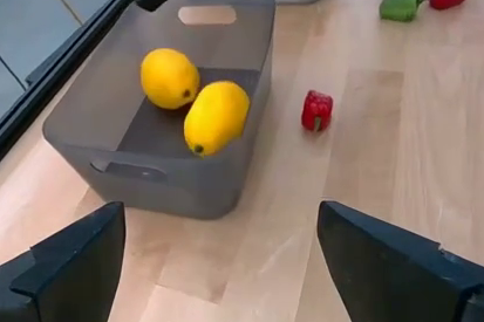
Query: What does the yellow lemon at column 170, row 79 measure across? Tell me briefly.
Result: Something like 5.3 cm.
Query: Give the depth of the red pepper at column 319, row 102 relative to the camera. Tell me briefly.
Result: I'd estimate 30.6 cm.
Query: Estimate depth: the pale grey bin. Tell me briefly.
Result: The depth is 35.2 cm.
